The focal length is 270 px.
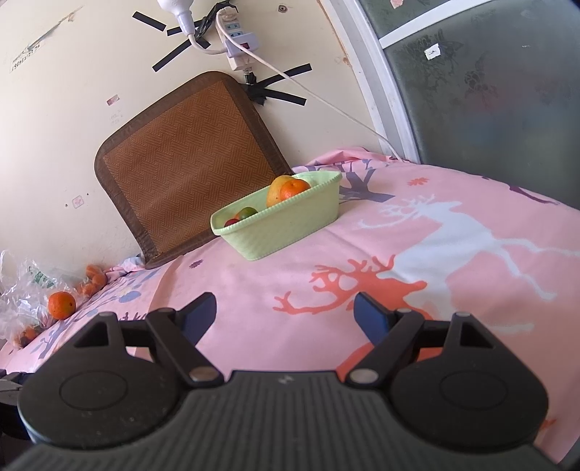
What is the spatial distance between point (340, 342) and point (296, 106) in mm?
554

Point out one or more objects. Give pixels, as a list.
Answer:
- cord (243, 47)

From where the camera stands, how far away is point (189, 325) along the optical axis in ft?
0.326

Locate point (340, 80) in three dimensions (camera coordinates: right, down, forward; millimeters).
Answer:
(140, -372, 581)

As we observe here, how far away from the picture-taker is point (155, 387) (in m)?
0.046

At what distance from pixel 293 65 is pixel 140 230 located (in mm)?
533

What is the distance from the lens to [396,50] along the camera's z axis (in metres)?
0.419

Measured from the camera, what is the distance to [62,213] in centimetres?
53.0

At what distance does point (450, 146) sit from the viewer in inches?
16.94

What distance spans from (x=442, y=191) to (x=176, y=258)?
440 mm

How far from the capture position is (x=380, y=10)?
1.239ft

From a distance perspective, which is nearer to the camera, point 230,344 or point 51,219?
point 230,344

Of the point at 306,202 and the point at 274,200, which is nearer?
the point at 306,202

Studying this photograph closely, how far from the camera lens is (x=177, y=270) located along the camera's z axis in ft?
1.351

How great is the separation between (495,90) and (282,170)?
0.458m

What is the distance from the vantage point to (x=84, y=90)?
46.1 cm

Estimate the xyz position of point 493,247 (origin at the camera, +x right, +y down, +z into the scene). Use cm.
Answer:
(16.6, 1.2, 16.7)

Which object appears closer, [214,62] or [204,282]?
[204,282]
